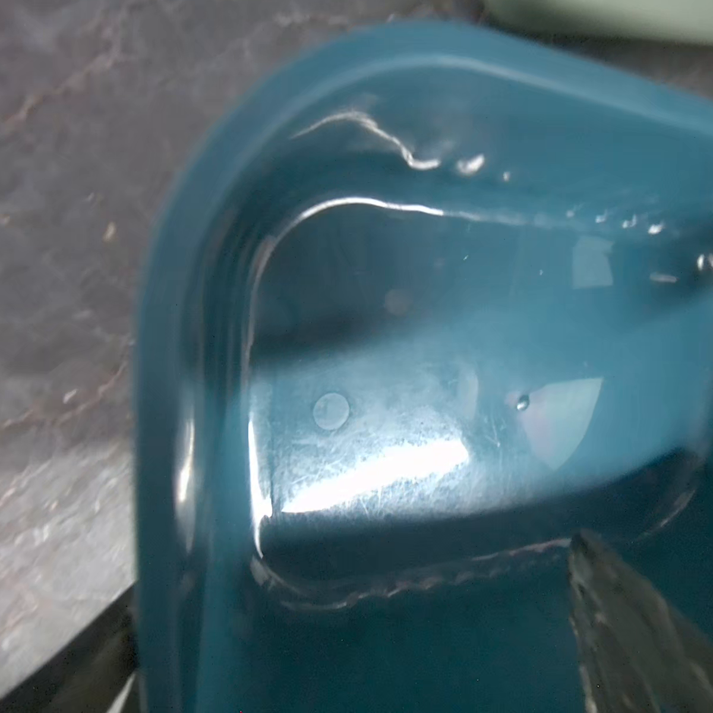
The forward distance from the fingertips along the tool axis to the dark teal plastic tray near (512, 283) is 7.8 centimetres.
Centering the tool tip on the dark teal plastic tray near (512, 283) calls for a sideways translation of 4.8 centimetres to the right.
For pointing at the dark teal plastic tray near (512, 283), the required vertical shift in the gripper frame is up.
